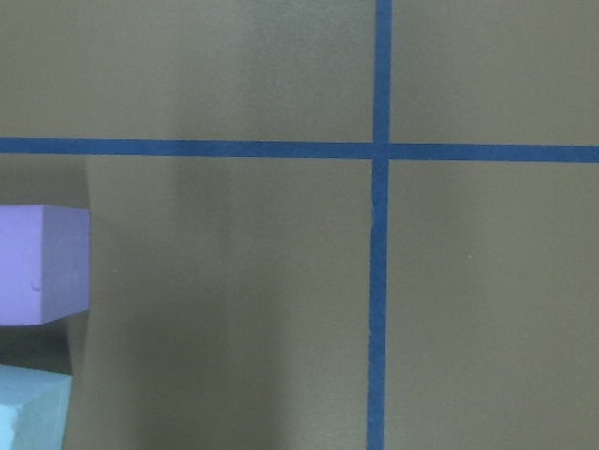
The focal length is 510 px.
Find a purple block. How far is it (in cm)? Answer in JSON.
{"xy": [5, 264], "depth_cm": 25.8}
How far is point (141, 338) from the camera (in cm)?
31.2
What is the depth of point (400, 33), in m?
0.318
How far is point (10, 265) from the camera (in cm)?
25.8
